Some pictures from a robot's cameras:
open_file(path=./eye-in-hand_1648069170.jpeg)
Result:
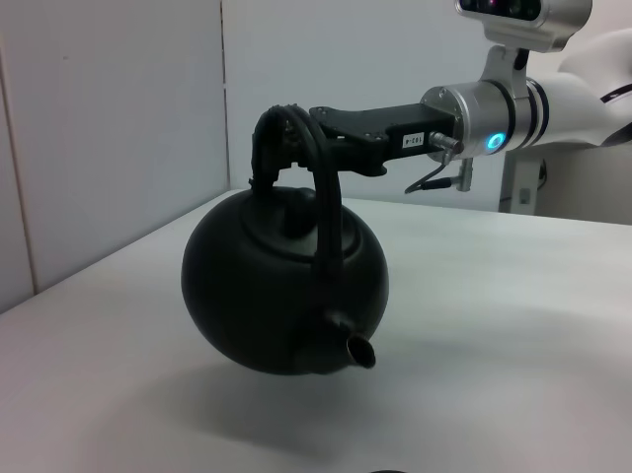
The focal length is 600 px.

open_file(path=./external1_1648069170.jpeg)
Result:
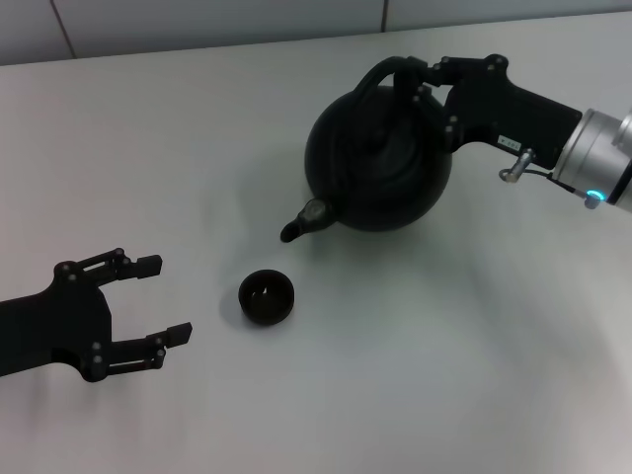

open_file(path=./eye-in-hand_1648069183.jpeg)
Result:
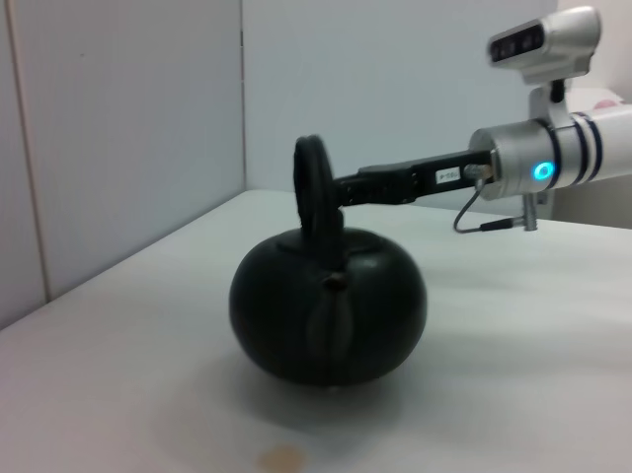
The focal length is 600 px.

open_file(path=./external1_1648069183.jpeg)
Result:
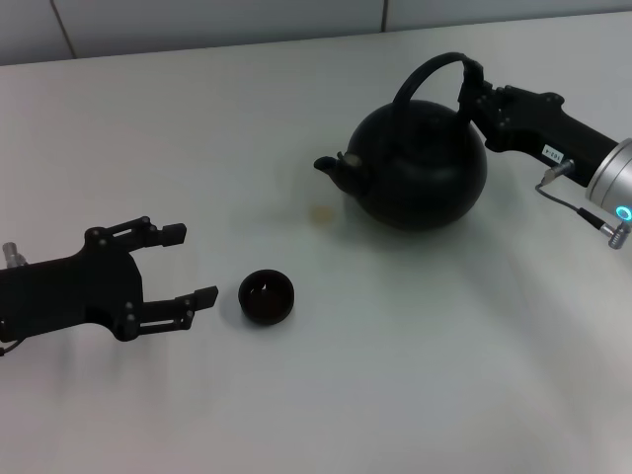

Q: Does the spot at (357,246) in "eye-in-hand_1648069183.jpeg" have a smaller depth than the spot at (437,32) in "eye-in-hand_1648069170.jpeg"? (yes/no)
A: Yes.
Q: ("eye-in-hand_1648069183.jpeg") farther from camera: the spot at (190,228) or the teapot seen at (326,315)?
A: spot at (190,228)
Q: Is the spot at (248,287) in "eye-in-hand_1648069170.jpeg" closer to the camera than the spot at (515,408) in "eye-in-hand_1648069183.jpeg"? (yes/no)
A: Yes.
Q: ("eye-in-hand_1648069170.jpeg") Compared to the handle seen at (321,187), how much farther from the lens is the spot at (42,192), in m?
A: 0.245
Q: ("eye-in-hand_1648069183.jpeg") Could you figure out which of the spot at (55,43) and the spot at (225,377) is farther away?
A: spot at (55,43)
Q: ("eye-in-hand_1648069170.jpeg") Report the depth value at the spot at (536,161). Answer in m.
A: 1.779
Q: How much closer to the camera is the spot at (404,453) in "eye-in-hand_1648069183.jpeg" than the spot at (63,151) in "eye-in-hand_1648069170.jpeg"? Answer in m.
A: 0.224
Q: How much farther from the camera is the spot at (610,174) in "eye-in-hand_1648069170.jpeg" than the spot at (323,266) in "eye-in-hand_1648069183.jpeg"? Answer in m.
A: 1.405
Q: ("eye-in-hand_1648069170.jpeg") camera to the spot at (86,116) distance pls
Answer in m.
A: 0.607
